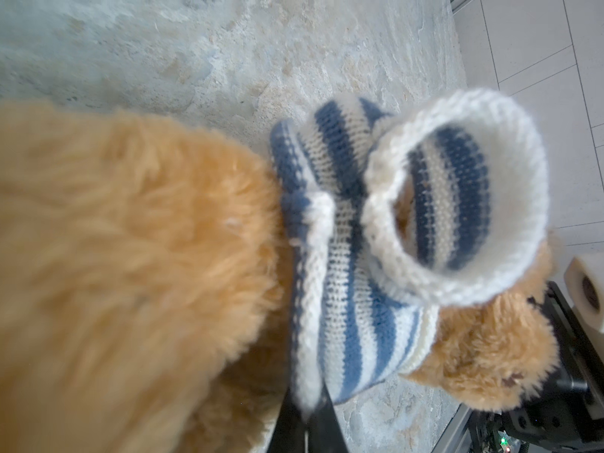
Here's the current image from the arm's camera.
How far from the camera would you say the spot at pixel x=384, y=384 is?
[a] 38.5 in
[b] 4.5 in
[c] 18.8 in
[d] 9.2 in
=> d
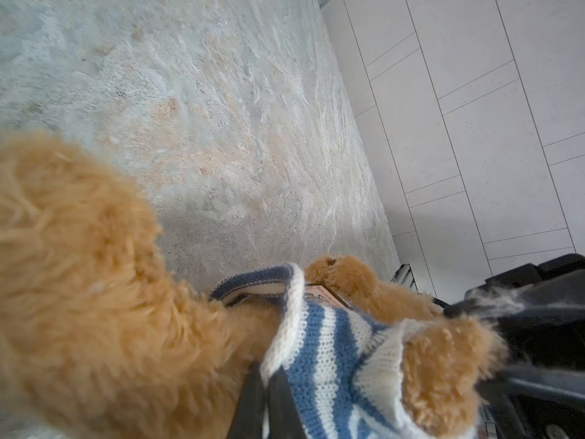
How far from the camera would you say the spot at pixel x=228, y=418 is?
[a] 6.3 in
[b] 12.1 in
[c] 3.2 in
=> c
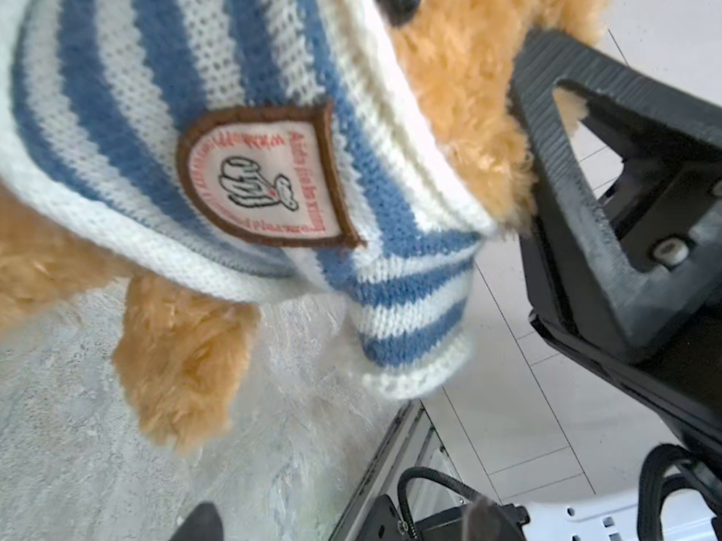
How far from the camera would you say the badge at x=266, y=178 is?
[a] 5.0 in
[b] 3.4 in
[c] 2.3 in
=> b
